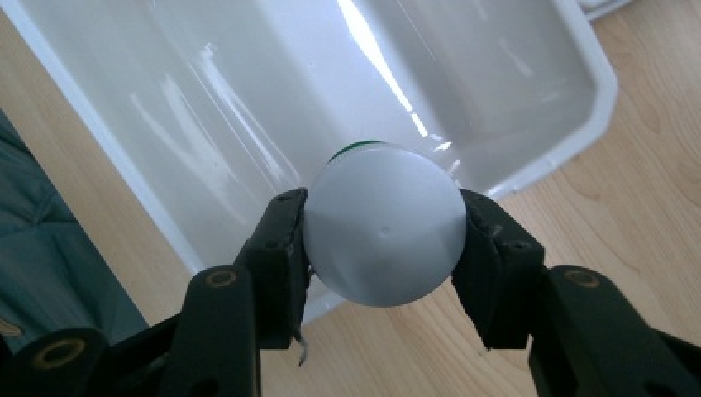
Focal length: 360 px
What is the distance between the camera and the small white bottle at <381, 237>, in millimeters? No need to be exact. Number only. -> 88
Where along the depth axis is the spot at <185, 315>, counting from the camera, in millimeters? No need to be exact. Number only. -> 61
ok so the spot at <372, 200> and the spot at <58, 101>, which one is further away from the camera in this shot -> spot at <58, 101>
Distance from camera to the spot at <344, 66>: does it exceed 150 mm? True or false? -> True
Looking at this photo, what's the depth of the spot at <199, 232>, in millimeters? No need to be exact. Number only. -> 272
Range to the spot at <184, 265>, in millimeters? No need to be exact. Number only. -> 275
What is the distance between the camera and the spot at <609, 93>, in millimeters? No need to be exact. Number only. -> 246
